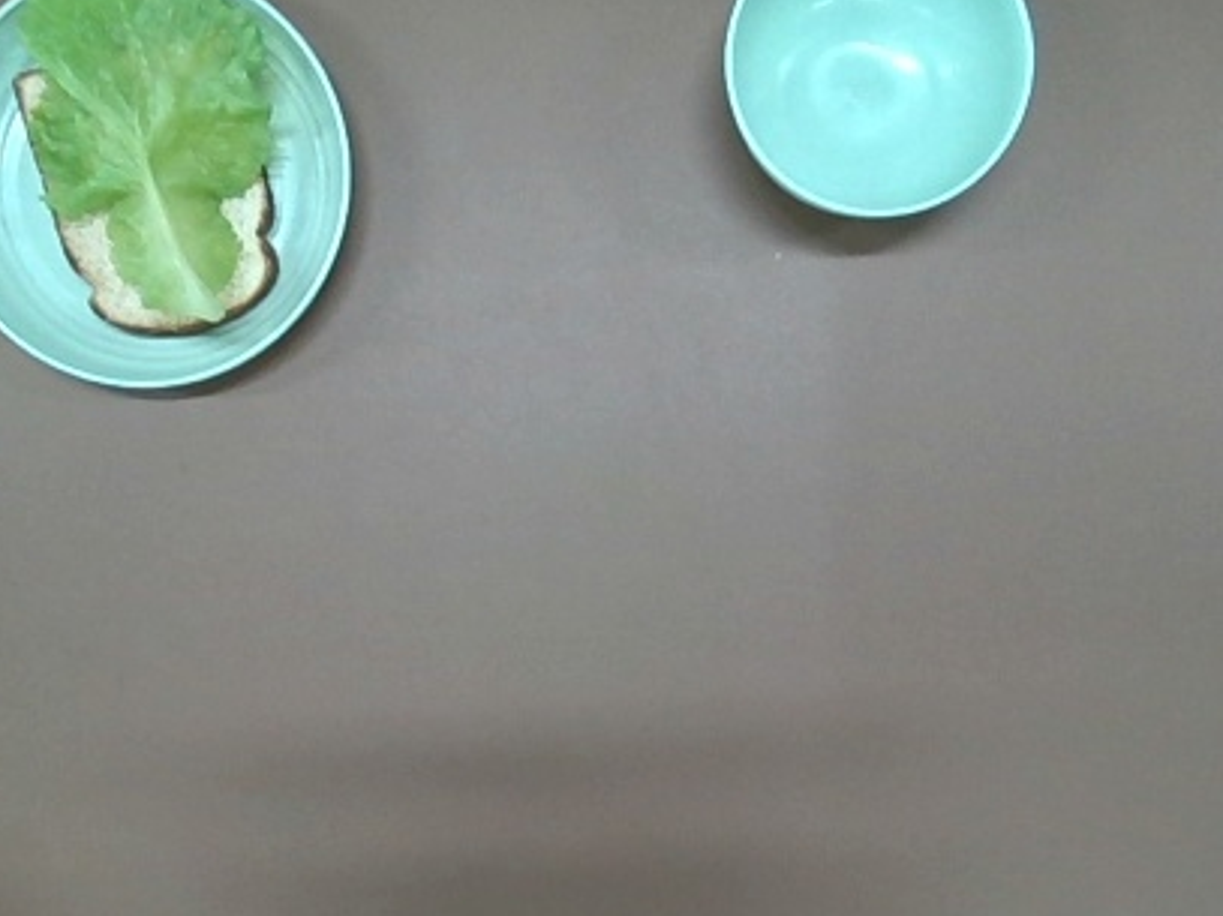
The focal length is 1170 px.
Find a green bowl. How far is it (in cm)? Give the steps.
Location: (878, 49)
Opposite edges: (725, 60), (1032, 60)
Apparent span = 1032 − 725 = 307 px
Physical span ≈ 13.6 cm
Distance from the camera = focal length × physical span / apparent span = 1170 × 13.6 / 307 = 51.8 cm
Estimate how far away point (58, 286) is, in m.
0.564
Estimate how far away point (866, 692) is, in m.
0.580
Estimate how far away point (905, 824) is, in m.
0.584
